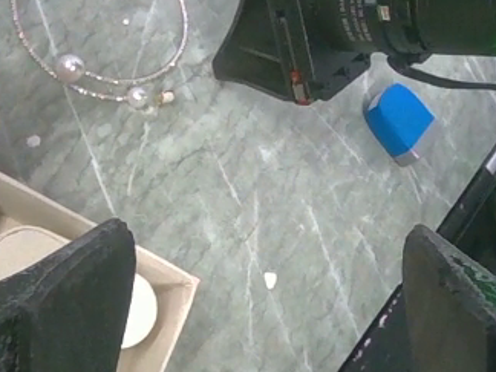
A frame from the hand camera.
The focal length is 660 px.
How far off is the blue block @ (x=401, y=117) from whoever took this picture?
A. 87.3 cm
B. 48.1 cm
B
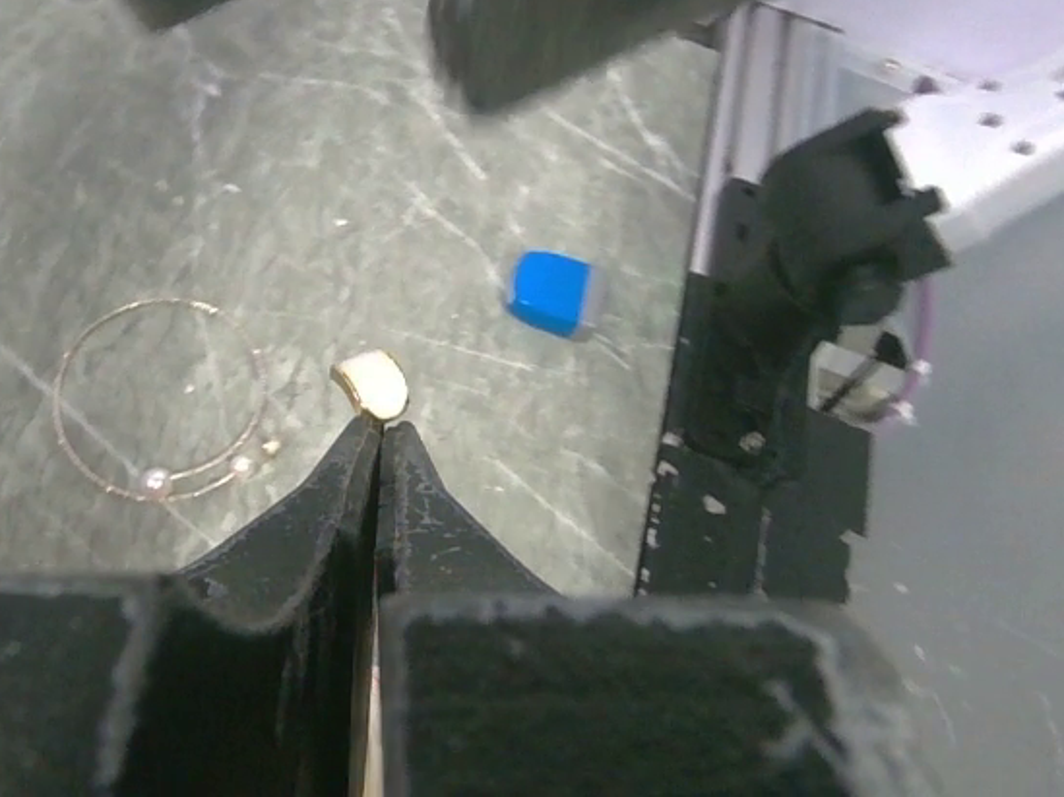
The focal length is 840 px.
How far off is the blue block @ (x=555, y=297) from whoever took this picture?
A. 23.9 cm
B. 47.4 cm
B
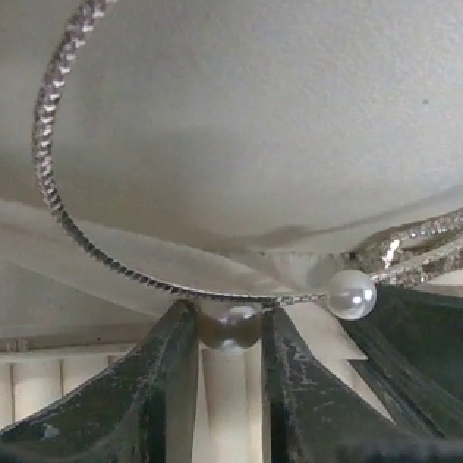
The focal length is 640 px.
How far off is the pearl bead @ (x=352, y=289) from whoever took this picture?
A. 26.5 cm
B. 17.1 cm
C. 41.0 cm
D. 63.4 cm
B
